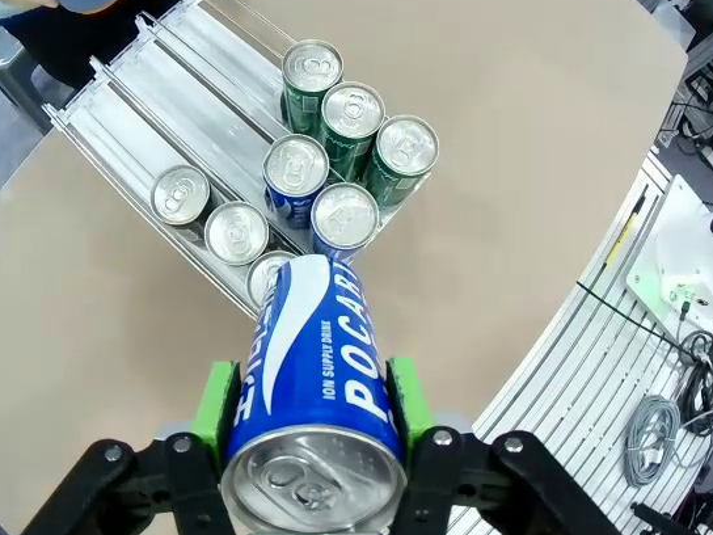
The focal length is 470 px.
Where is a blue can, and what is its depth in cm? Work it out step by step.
Position in the image: (296, 167)
Edges: (264, 168), (320, 190)
Size in pixels = √((320 − 264)² + (190 − 168)²) = 60 px
Actual size ≈ 4.8 cm
Depth = focal length × actual size / size in pixels = 470 × 4.8 / 60 = 37.6 cm
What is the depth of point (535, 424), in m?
0.600
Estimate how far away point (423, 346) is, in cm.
48.4
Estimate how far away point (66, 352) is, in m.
0.469
